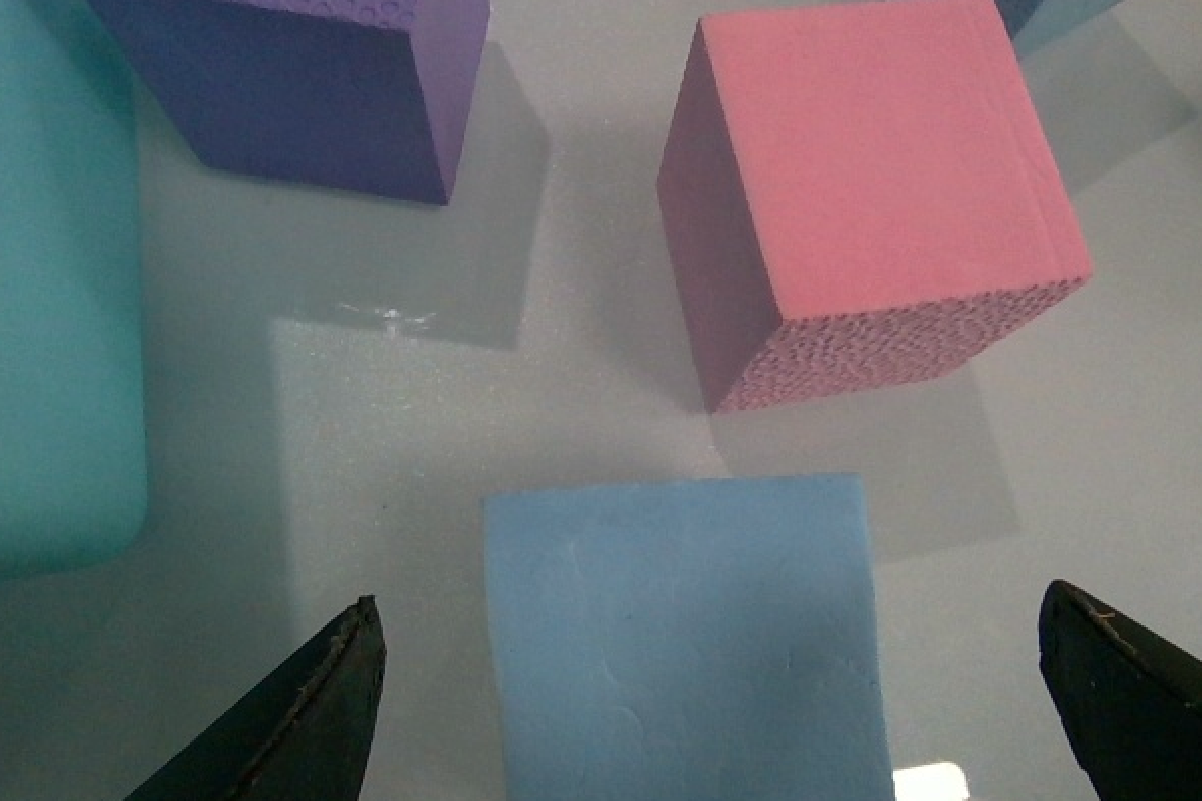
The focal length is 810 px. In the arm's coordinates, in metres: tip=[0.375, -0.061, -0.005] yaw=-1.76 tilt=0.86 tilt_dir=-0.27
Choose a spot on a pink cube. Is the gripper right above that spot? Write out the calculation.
Pink cube: pixel (860, 208)
Going straight down, the gripper lands at: (665, 603)
Offset right in the image ≈ 0.034 m
Offset up in the image ≈ 0.068 m
Image right, in the arm's axes = (cos(yaw), sin(yaw)) = (cos(-1.76), sin(-1.76)) = (-0.188, -0.982)
Image up, in the arm's axes = (-sin(yaw), cos(yaw)) = (0.982, -0.188)
Move = offset right * image right + offset up * image up = 0.034 * (-0.188, -0.982) + 0.068 * (0.982, -0.188) = (0.060, -0.046) m
Target = tip + move = (0.375, -0.061) + (0.060, -0.046) = (0.435, -0.107) m
Length of the move = sqrt(0.060^2 + (-0.046)^2) = 0.076 m
Lined up (within 0.02 m)? 0.076 >= 0.02, so no
